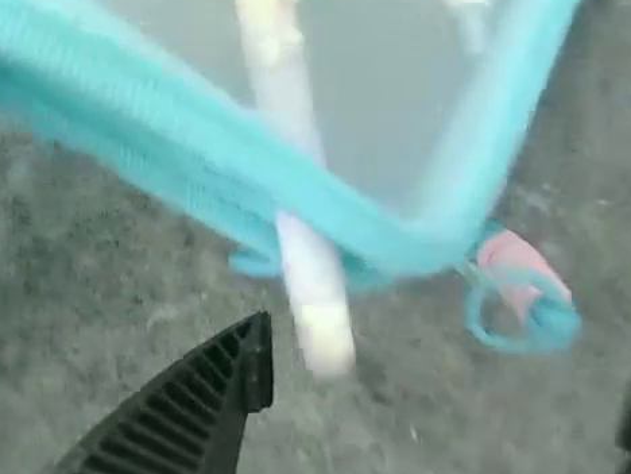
[request] Kindly provide the distance between point (444, 336) and point (562, 261).
[a] 2 inches [b] 4 inches
[reply] a
[request] What is the depth value of point (428, 284)?
[a] 4 inches [b] 35 inches [c] 9 inches [d] 17 inches
[reply] c
[request] What is the depth value of point (220, 399)?
[a] 2 inches [b] 4 inches
[reply] b
[request] depth from camera for point (444, 336)
[a] 9 inches [b] 14 inches
[reply] a
[request] From the camera, how far is point (441, 143)?
[a] 8 inches [b] 5 inches [c] 3 inches [d] 2 inches
[reply] a
[request] Depth of point (64, 81) from the viewer?
[a] 21 inches [b] 5 inches [c] 44 inches [d] 10 inches
[reply] b
[request] is point (562, 261) further away than 10 inches from cam
[a] Yes [b] No
[reply] b
[request] For the log: distance between point (441, 143) and point (264, 363)?
[a] 5 inches [b] 7 inches
[reply] a
